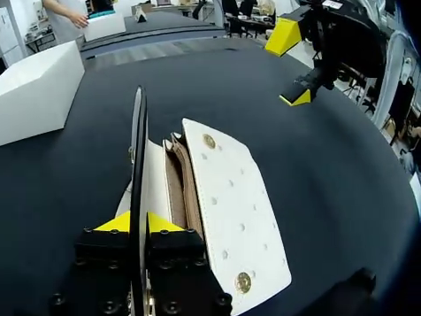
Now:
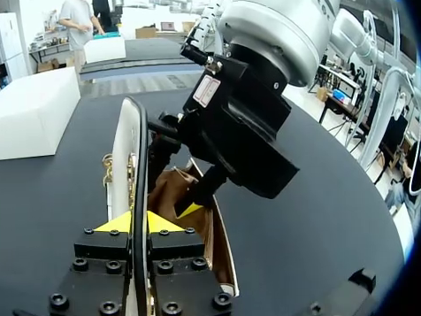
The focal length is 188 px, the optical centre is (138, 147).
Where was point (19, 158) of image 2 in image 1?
[25, 139]
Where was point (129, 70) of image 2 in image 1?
[131, 42]
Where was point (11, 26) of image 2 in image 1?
[3, 21]
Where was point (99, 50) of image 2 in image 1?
[97, 27]
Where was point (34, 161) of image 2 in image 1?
[41, 139]
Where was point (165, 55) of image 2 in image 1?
[166, 25]
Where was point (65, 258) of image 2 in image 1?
hidden
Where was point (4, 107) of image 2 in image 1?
[5, 87]
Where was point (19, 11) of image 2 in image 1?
[10, 5]
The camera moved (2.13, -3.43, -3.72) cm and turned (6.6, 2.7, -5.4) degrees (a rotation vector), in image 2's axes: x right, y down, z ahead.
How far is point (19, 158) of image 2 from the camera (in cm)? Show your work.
In image 1: (25, 139)
Lens distortion: too large to triangulate
Depth ≈ 47.7 cm
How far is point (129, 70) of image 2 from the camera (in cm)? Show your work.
In image 1: (131, 42)
Lens distortion: too large to triangulate
Depth ≈ 113.2 cm
